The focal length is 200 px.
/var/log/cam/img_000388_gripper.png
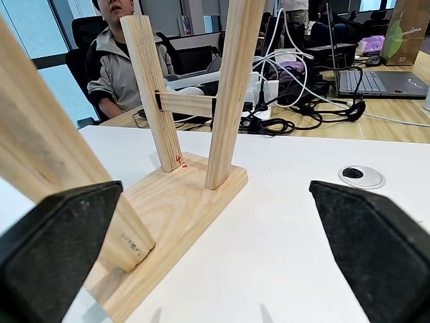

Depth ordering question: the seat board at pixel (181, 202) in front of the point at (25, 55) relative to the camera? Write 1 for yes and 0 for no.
0
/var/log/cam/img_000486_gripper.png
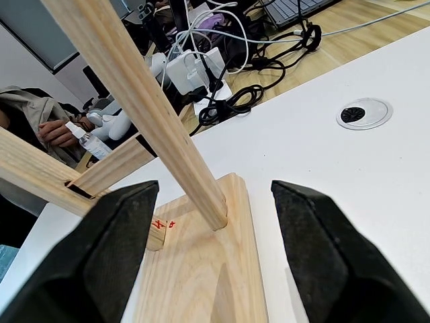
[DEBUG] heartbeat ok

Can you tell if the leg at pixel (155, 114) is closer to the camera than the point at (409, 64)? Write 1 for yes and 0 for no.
1
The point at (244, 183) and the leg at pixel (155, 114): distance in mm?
160 millimetres
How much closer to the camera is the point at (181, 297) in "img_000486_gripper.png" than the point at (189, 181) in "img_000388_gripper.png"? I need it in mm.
109 millimetres
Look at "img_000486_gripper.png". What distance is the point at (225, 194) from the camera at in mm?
238 millimetres
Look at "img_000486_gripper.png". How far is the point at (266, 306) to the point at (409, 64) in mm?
351 millimetres
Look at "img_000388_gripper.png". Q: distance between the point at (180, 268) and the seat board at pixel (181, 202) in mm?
80 millimetres
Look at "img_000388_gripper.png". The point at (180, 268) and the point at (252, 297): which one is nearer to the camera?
The point at (252, 297)
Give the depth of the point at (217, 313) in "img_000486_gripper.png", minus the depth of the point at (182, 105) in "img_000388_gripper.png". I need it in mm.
-96 millimetres
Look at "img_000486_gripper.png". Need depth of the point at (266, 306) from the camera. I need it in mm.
177 millimetres
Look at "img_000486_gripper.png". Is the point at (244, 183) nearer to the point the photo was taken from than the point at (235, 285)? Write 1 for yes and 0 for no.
0
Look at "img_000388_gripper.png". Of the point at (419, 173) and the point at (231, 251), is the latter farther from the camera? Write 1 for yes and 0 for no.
0
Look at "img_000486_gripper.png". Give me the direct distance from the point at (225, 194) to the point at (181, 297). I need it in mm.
112 millimetres
